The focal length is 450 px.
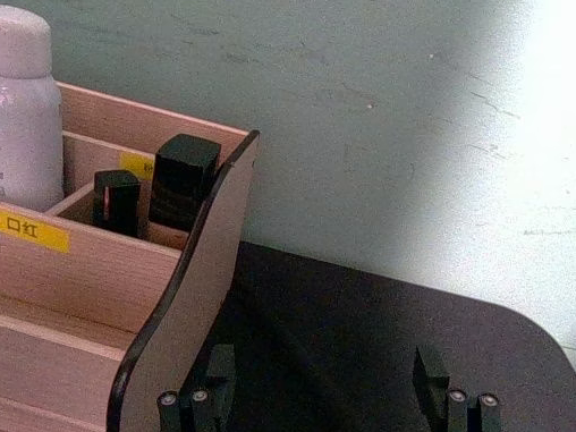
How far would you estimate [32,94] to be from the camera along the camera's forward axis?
9.02 inches

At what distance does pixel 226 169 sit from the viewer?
0.245 m

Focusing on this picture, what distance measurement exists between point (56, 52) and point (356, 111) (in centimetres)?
26.7

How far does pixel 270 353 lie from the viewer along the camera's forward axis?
320 mm

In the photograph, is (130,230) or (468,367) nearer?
(130,230)

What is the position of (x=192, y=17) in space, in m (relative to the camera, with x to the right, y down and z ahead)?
(-0.078, -0.162, 0.366)

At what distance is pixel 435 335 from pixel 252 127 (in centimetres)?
24.1

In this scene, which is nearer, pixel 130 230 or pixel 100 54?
pixel 130 230

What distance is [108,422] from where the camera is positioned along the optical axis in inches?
6.90

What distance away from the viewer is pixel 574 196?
0.393m

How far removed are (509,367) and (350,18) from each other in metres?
0.311

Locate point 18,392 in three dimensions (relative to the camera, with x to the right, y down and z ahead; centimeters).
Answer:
(-12.1, 7.9, 20.3)

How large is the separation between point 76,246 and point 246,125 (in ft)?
0.684

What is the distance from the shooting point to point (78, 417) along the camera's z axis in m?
0.203

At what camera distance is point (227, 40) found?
14.58 inches

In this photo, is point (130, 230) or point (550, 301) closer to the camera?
point (130, 230)

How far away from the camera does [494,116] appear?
370mm
